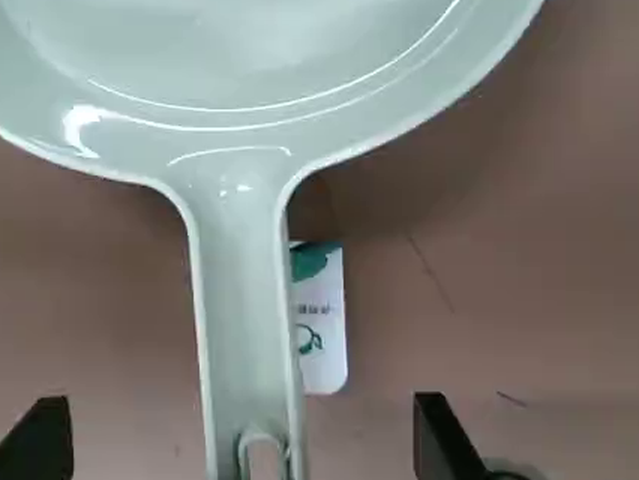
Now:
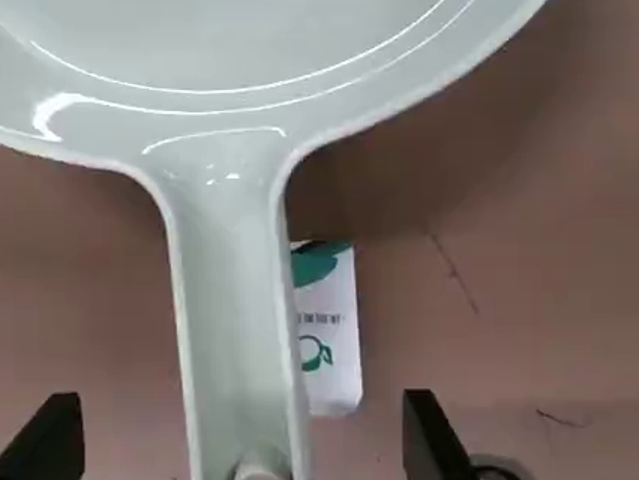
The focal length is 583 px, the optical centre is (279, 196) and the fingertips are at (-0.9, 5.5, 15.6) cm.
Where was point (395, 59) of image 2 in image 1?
[385, 84]
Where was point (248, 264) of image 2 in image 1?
[255, 266]
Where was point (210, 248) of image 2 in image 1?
[223, 254]
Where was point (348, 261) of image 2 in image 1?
[337, 260]
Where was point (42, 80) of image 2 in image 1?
[75, 98]
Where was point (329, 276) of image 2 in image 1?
[320, 273]
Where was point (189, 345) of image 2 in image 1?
[206, 344]
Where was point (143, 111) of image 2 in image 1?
[164, 127]
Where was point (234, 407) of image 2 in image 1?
[243, 397]
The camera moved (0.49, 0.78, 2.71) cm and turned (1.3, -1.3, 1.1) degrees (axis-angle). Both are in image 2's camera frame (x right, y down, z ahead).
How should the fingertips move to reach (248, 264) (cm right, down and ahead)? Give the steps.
Same point in image 1: (255, 266)
Lens distortion: small
With the camera's turn undone = (255, 266) rotated by (-1.3, 1.3, -1.1) degrees = (270, 280)
Shift in x = 270 - 248 = 22 px
Pixels from centre = 270 - 279 = -9 px
Depth = (focal length * move right - pixels from centre * move ahead) / shift = (583 * 0.49 - (-9) * 2.71) / 22 = (285.67 - (-24.39)) / 22 = 310.06 / 22 = 14.1 cm
Right of the camera = (x - centre x) * depth / focal length = (248 - 279) * 14.1 / 583 = -0.7 cm
Down from the camera = (y - centre y) * depth / focal length = (264 - 196) * 14.1 / 583 = 1.6 cm
Offset = (right, down, depth) - fingertips = (-0.7, 1.6, 14.1) - (-0.9, 5.5, 15.6) = (0.2, -3.9, -1.5) cm
Would the fingertips close on that exact spot? no
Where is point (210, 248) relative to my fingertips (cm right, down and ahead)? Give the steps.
Same point in image 1: (223, 254)
Lens distortion: small
With the camera's turn undone = (223, 254) rotated by (-1.3, 1.3, -1.1) degrees = (237, 268)
Shift in x = 237 - 210 = 27 px
Pixels from centre = 237 - 279 = -42 px
Depth = (focal length * move right - pixels from centre * move ahead) / shift = (583 * 0.49 - (-42) * 2.71) / 27 = (285.67 - (-113.82)) / 27 = 399.49 / 27 = 14.8 cm
Right of the camera = (x - centre x) * depth / focal length = (210 - 279) * 14.8 / 583 = -1.8 cm
Down from the camera = (y - centre y) * depth / focal length = (248 - 196) * 14.8 / 583 = 1.3 cm
Offset = (right, down, depth) - fingertips = (-1.8, 1.3, 14.8) - (-0.9, 5.5, 15.6) = (-0.9, -4.2, -0.8) cm
Would the fingertips close on that exact spot? no
